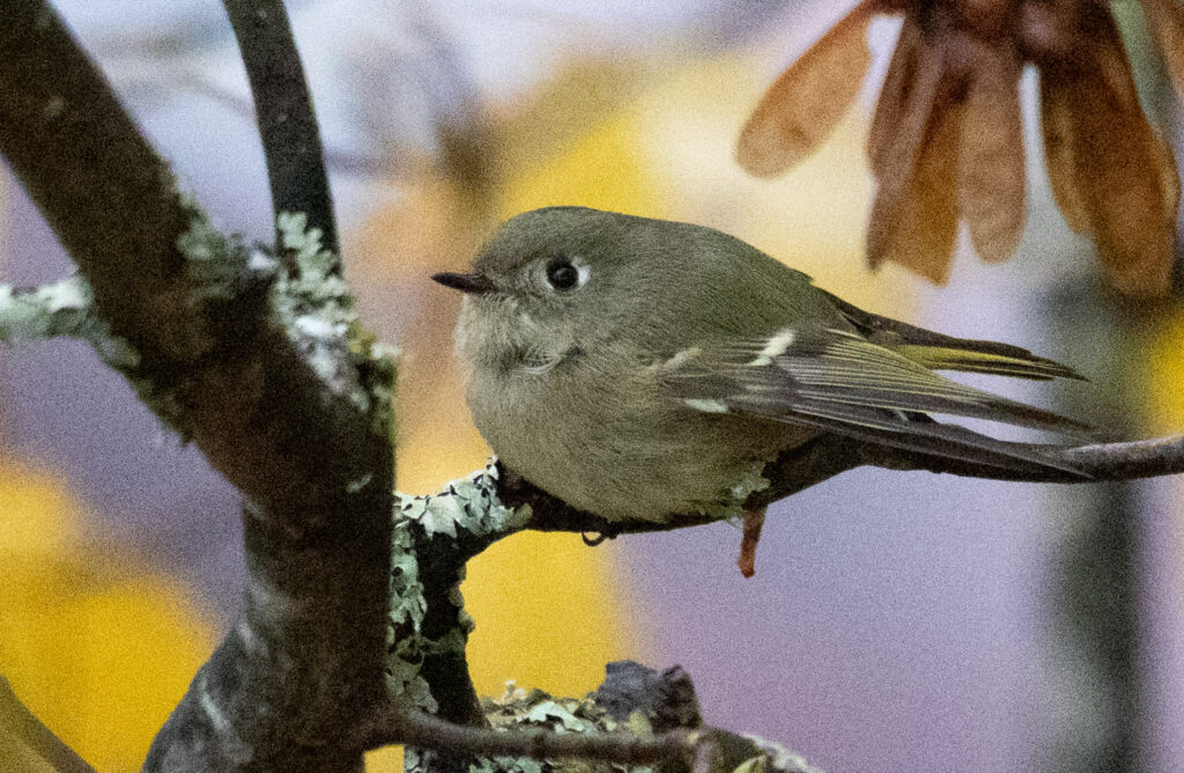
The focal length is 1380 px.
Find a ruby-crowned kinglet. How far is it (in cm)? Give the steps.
Pixel: (697, 368)
Endpoints: (456, 335), (1081, 425)
Size in pixels = √((1081 − 456)² + (425 − 335)²) = 631 px
Physical size ≈ 8.6 cm
Distance = focal length × physical size ÷ size in pixels = 1380 × 8.6 ÷ 631 = 18.8 cm
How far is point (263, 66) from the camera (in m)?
0.159
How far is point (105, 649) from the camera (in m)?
0.194
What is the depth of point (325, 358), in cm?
14.3
